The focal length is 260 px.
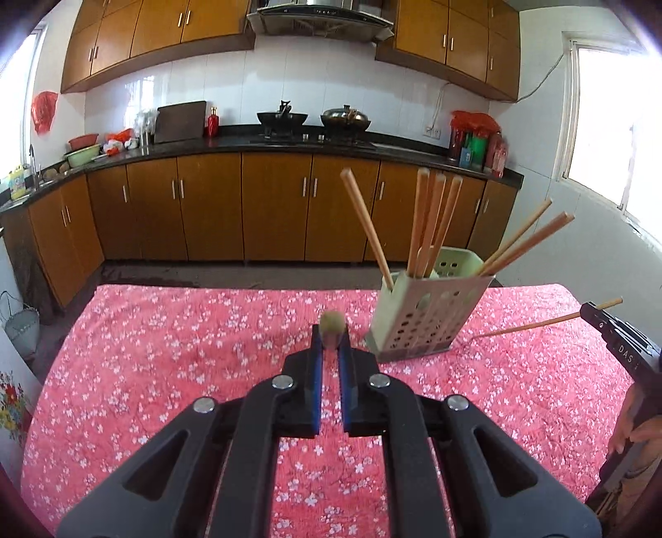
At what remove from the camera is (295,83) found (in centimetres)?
146.1

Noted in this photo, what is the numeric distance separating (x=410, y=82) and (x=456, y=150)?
66.9cm

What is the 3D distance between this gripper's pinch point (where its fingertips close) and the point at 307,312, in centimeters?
26.0

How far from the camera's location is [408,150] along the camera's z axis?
5.894 feet

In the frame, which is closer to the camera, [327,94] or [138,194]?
[138,194]

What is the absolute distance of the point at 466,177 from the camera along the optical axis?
141.8 cm

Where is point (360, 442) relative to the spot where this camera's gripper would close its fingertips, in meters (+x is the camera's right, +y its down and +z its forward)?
(0.033, 0.147, 0.093)

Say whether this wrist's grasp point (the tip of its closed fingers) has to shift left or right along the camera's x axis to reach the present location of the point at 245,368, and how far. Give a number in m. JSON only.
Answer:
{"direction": "left", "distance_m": 0.104}

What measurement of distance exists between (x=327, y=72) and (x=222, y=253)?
148.6 centimetres

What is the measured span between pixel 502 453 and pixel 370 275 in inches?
64.62

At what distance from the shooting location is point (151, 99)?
1287 millimetres

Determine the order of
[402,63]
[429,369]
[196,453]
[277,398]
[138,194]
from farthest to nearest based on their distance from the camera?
[402,63], [138,194], [429,369], [277,398], [196,453]

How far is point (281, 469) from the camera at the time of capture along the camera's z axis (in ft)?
0.619

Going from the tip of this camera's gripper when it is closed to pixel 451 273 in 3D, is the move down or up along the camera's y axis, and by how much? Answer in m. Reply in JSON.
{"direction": "up", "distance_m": 0.031}

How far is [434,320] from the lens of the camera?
0.957 feet

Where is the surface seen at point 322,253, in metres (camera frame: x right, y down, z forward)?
(-0.044, -0.107, 1.617)

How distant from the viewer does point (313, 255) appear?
161.7cm

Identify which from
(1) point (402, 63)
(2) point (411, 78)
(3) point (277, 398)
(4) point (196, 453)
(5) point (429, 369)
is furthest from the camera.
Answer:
(2) point (411, 78)

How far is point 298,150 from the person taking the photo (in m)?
1.232

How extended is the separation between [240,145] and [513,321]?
1374 millimetres

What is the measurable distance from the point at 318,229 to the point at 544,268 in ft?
5.251

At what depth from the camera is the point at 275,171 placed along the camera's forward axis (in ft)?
4.191

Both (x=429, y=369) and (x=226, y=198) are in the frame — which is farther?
(x=226, y=198)

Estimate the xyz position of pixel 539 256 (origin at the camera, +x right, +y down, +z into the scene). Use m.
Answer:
(1.496, -0.099, 1.348)

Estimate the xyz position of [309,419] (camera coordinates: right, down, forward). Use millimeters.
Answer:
(-6, 42, 63)

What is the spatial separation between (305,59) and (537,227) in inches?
81.27
